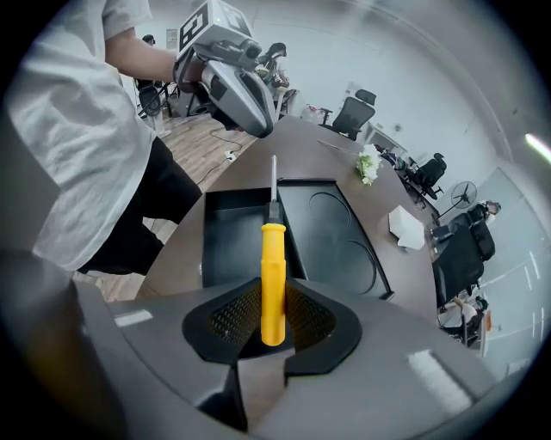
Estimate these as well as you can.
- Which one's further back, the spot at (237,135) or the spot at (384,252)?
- The more distant is the spot at (237,135).
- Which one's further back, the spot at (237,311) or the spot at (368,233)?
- The more distant is the spot at (368,233).
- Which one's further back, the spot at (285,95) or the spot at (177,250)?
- The more distant is the spot at (285,95).
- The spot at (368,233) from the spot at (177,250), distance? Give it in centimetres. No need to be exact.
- They're about 44 cm apart.
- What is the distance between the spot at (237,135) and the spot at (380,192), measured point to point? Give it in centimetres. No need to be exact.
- It's about 228 cm.
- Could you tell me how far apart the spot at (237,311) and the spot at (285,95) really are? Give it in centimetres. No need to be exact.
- Around 296 cm.
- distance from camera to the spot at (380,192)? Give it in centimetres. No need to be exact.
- I'd estimate 43 cm.
